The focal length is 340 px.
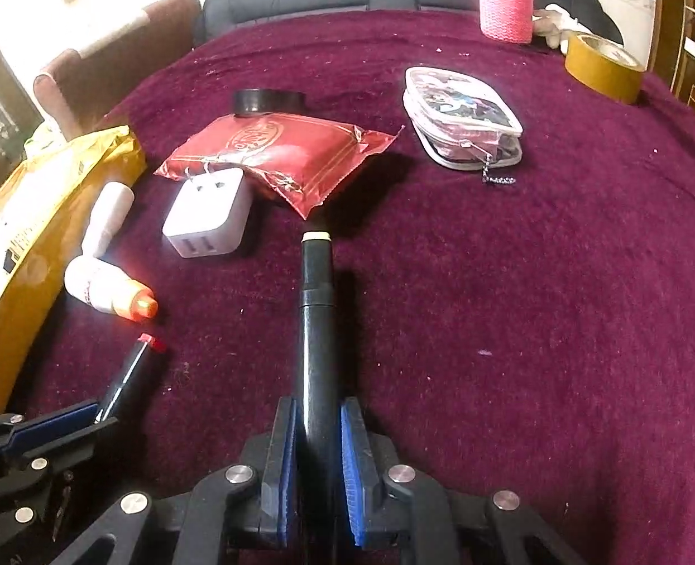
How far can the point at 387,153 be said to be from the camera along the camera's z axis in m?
0.21

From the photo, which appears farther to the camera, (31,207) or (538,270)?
(31,207)

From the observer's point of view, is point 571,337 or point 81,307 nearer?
point 571,337

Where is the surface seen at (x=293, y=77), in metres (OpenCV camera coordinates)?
(-0.052, -0.221, 0.316)

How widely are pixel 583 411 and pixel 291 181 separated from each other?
17.6 centimetres

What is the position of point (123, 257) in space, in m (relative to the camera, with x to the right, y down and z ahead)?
(-0.147, -0.020, 0.190)

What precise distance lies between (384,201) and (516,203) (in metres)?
0.08

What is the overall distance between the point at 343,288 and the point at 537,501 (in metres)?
0.12

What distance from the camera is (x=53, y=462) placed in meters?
0.08

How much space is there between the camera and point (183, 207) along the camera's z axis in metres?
0.17

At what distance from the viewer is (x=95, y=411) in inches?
4.63

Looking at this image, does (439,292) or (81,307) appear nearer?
(439,292)

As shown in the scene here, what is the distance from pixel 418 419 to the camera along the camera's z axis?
11.8cm

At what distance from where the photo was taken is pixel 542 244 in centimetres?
15.7

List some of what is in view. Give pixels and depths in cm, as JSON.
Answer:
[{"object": "red-capped marker", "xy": [134, 369], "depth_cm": 13.0}, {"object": "pale yellow cap", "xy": [317, 237], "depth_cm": 14.4}]

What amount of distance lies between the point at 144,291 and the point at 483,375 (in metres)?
0.16

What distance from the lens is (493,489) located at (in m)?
0.10

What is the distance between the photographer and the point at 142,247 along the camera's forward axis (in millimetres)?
193
